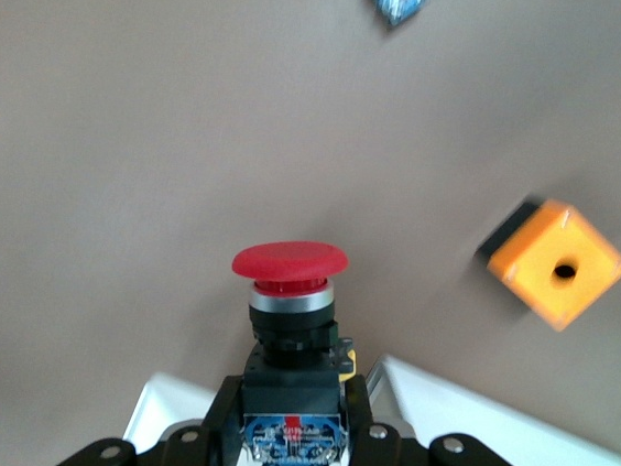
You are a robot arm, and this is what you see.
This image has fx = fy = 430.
**Question:** From this vantage point, how far off is the orange box? If it isn't there, say 'missing'.
**Answer:** Somewhere near 13.8 in.

**Question:** Locate a red button and estimate the distance from the camera (inches). If it isn't there, say 'missing'.
**Answer:** (290,266), 5.7 in

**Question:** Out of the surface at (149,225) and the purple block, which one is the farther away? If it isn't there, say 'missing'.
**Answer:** missing

